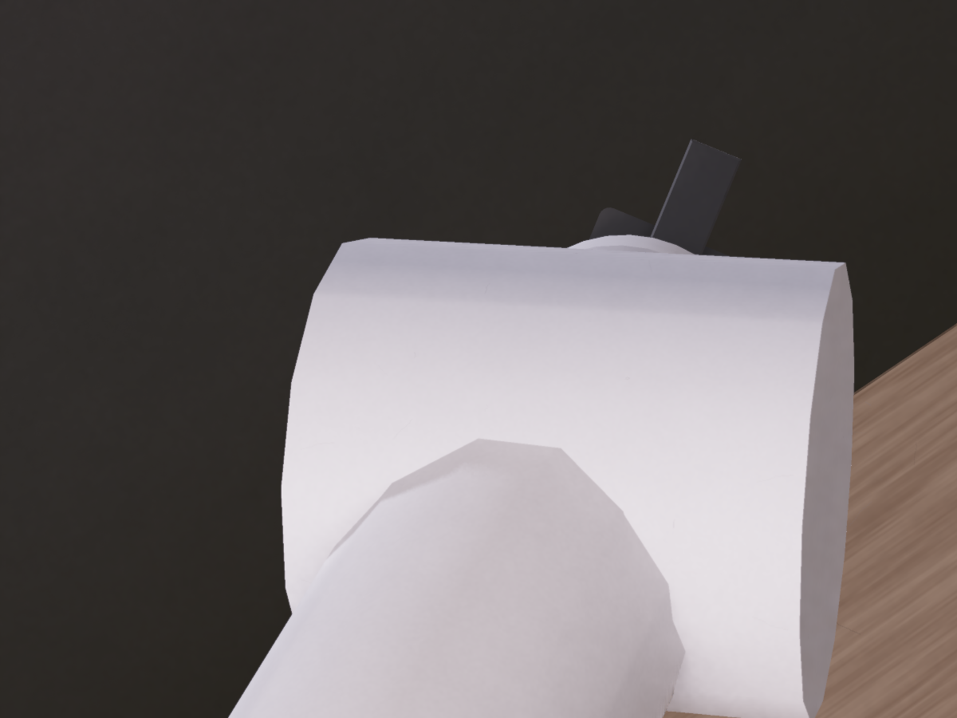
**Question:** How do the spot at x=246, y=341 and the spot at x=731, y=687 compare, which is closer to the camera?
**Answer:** the spot at x=731, y=687

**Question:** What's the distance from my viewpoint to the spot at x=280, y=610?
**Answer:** 135.4 cm

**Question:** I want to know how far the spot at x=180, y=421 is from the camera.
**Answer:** 119.9 cm

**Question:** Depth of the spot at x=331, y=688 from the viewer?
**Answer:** 35.9 cm

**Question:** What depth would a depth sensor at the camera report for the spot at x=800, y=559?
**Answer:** 38.4 cm

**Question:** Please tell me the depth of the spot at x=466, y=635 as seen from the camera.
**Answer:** 36.5 cm

